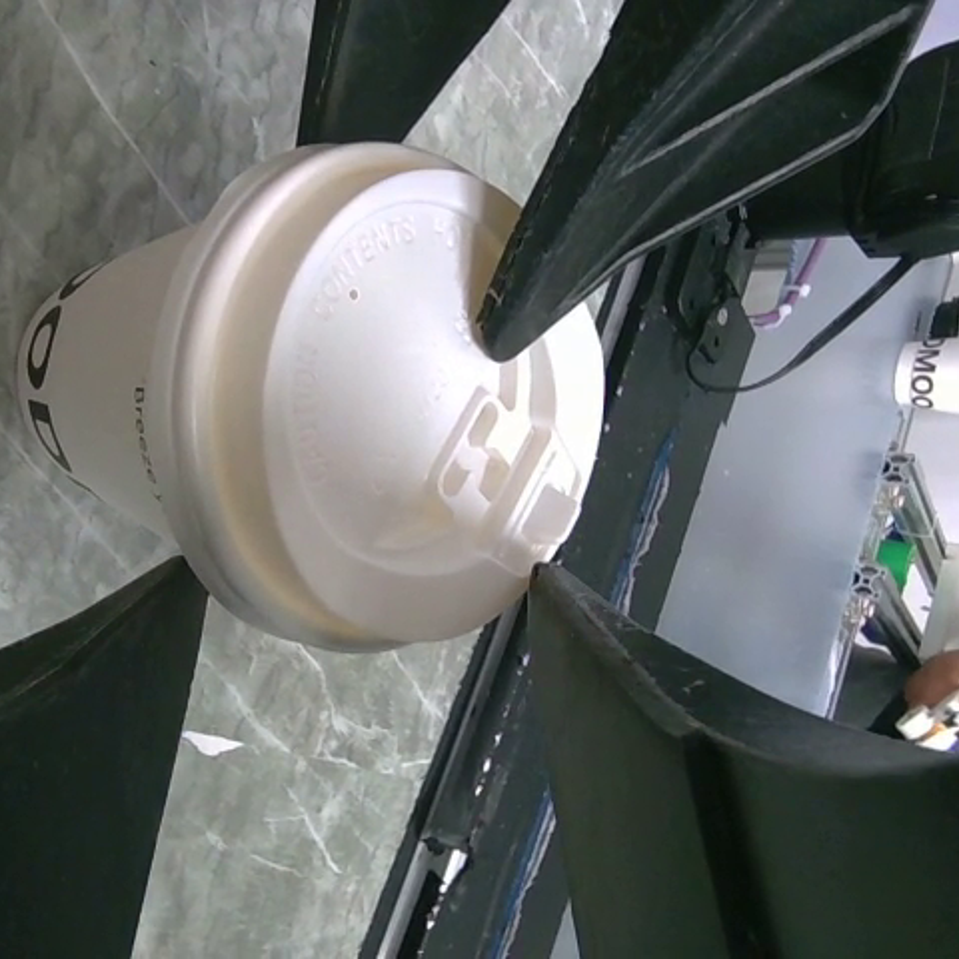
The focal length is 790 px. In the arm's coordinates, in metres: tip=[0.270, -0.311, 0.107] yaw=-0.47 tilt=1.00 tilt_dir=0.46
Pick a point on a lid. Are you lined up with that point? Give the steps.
Lid: at (398, 474)
Where the gripper would land, going straight down: (361, 577)
Offset right in the picture ≈ -0.013 m (measured parallel to the ground, though from here the point appears right of the landing spot)
Offset up in the picture ≈ 0.023 m
Picture right, in the arm's axes = (cos(yaw), sin(yaw)) = (cos(-0.47), sin(-0.47)) = (0.892, -0.453)
Picture up, in the arm's axes = (-sin(yaw), cos(yaw)) = (0.453, 0.892)
Move = offset right × picture right + offset up × picture up = -0.013 × (0.892, -0.453) + 0.023 × (0.453, 0.892) = (-0.001, 0.026) m
Target = tip + move = (0.270, -0.311) + (-0.001, 0.026) = (0.269, -0.285) m
Distance to move = √((-0.001)² + 0.026²) = 0.026 m
Lined up (within 0.02 m)? 0.026 ≥ 0.02, so no
